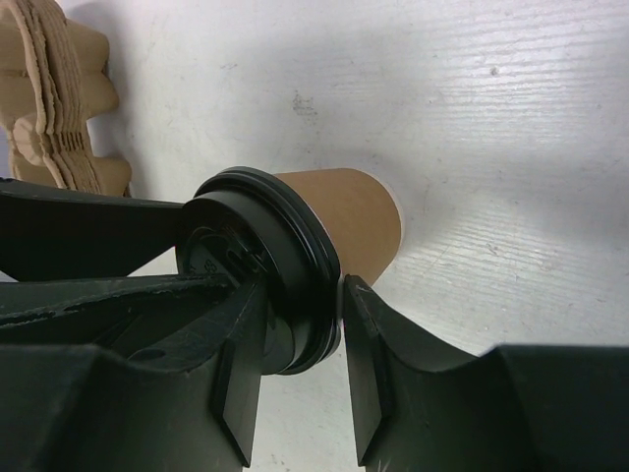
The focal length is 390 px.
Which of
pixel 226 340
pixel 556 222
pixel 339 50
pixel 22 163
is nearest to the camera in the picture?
pixel 226 340

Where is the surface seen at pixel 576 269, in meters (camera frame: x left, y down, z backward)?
(-0.120, 0.016, -0.175)

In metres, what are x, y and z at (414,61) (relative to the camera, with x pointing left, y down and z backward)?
(-0.050, -0.085, -0.189)

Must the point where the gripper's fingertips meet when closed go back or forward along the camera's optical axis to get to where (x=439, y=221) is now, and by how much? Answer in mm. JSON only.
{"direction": "forward", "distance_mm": 56}

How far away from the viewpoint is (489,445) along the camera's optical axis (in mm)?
38

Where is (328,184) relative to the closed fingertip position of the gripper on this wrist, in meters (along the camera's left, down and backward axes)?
(-0.010, -0.041, -0.022)

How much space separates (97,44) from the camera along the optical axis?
1.038 feet

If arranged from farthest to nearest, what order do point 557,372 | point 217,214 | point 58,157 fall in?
point 58,157, point 217,214, point 557,372

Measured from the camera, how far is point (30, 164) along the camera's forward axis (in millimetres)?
342

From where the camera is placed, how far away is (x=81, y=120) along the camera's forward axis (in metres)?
0.306

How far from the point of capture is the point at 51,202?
0.152 m

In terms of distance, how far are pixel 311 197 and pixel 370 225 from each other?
0.126 ft

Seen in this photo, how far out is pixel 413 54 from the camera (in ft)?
0.619

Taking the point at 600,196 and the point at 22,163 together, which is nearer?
the point at 600,196

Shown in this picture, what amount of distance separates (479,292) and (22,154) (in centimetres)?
38.3

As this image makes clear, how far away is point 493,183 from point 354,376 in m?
0.121

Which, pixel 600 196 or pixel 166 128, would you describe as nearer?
pixel 600 196

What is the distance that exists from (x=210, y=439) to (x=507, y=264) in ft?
0.558

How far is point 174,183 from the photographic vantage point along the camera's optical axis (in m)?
0.332

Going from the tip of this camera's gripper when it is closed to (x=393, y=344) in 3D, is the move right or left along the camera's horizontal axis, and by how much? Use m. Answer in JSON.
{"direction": "right", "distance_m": 0.020}

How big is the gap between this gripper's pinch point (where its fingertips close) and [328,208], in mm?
31

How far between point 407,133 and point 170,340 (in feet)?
0.533

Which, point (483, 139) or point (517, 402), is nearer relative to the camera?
point (517, 402)

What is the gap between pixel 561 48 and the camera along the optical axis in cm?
15.5

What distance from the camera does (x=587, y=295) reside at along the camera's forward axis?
17.5 centimetres

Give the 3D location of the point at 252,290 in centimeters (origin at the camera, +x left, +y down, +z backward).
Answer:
(1.9, 1.8, -12.3)

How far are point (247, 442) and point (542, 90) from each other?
17.4 centimetres
